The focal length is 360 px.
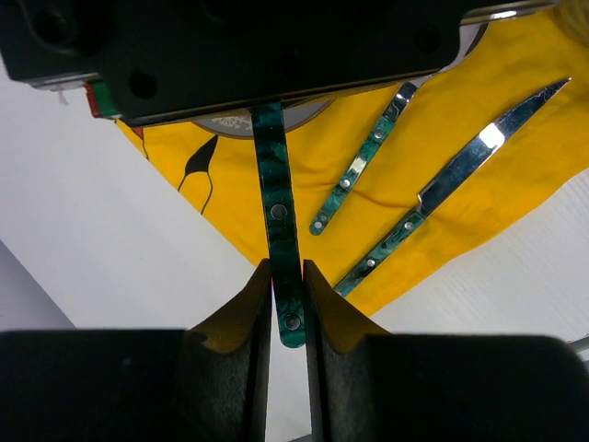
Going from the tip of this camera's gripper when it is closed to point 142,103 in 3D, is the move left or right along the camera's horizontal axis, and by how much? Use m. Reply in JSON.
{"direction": "left", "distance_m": 0.035}

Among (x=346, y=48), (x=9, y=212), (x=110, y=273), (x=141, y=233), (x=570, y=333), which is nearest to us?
(x=346, y=48)

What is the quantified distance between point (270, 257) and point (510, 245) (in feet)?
0.677

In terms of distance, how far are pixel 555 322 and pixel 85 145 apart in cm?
47.7

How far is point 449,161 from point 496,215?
5.0 cm

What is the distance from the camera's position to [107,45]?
0.085 m

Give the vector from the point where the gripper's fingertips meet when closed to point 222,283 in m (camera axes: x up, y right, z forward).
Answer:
(-0.047, -0.076, 0.241)

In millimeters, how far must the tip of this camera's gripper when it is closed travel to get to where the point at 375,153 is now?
150

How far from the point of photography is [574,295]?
0.256 meters

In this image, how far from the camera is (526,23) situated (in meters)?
0.211

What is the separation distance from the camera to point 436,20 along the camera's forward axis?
0.087m

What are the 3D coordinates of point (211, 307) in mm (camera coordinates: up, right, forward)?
(-96, -96, 412)

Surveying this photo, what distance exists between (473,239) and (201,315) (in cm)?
30.6

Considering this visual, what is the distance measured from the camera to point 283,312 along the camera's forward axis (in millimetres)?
137

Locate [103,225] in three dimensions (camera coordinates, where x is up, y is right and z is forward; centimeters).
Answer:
(-0.3, -23.4, 43.8)

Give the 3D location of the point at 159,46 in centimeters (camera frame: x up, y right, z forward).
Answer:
(4.2, -3.2, 8.5)

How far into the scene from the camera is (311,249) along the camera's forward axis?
0.324 meters

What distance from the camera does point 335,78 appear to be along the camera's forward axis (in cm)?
9.1

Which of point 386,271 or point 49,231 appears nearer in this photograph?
point 386,271

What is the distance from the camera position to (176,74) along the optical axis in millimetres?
88

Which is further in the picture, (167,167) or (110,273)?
(110,273)

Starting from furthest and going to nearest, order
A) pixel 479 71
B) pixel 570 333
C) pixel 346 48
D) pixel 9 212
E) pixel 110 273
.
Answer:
1. pixel 9 212
2. pixel 110 273
3. pixel 570 333
4. pixel 479 71
5. pixel 346 48

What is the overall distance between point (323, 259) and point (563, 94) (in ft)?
0.674

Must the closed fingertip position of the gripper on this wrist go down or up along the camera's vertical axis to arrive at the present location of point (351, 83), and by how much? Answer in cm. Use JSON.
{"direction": "up", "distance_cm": 5.4}

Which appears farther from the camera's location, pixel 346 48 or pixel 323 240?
pixel 323 240

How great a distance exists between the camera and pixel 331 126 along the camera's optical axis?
0.273 m

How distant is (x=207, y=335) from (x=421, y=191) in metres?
0.228
